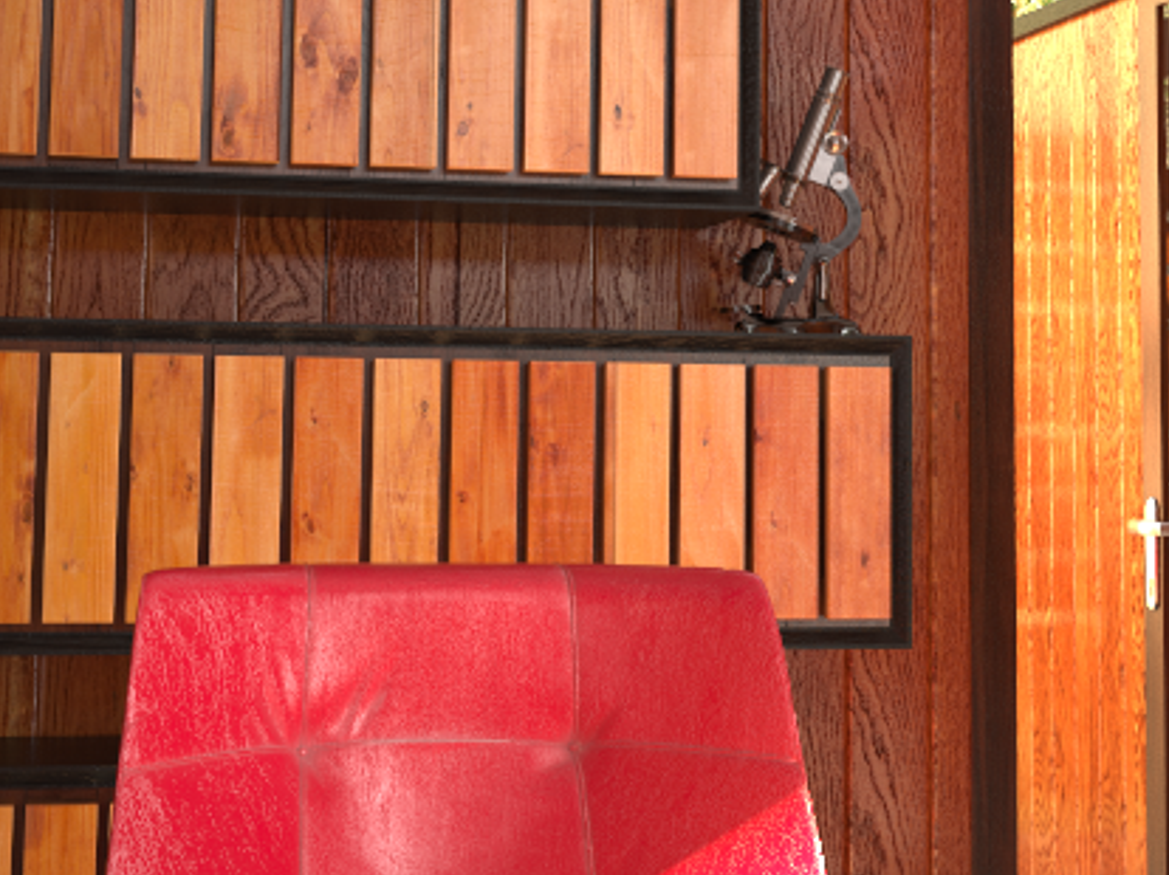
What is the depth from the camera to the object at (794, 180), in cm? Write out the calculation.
Opposite edges: (830, 66), (818, 332)
True size parallel to the image plane ≈ 34.6 cm
Size in the image = √((830 - 818)² + (332 - 66)²) = 266 px
Focal length ≈ 2500 px
Distance from the camera = focal length × true size / size in the image = 2500 × 34.6 / 266 = 325.2 cm
